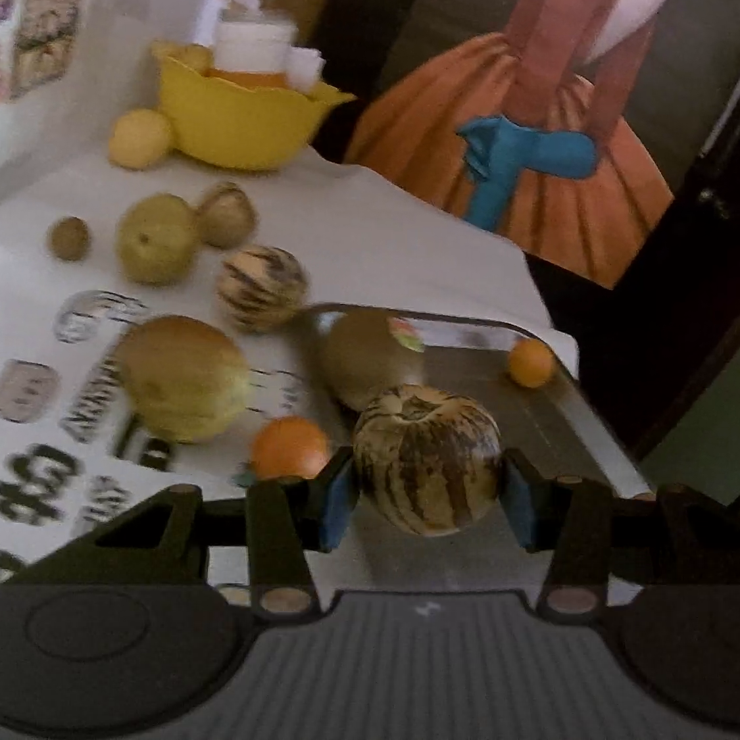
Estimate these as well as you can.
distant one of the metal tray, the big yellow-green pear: the metal tray
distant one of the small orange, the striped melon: the small orange
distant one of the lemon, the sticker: the lemon
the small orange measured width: 34 millimetres
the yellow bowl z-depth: 374 millimetres
